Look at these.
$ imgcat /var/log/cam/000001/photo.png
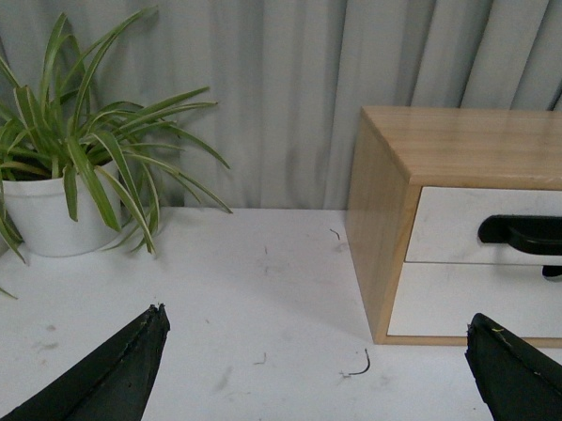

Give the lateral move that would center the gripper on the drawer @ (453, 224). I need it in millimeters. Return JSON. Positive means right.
{"right_mm": 153}
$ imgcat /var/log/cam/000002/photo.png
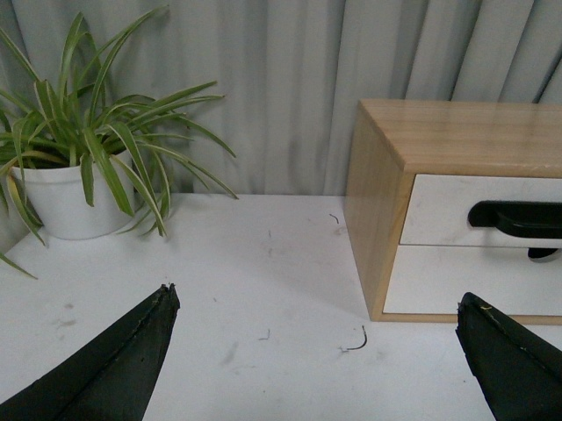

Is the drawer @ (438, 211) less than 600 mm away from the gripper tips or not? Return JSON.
{"estimate": true}
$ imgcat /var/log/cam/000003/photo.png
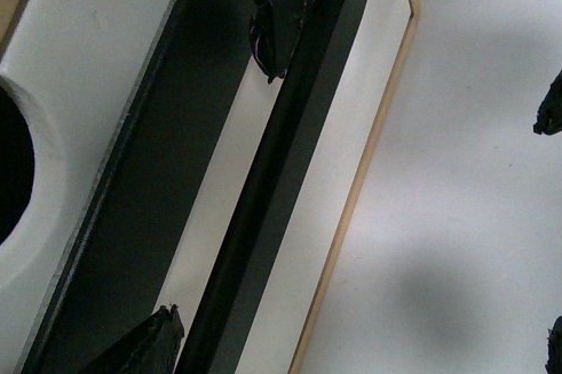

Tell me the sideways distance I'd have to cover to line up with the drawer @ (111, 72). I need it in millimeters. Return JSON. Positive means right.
{"right_mm": -49}
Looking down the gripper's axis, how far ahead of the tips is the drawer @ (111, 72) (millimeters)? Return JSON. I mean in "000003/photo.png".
{"estimate_mm": 13}
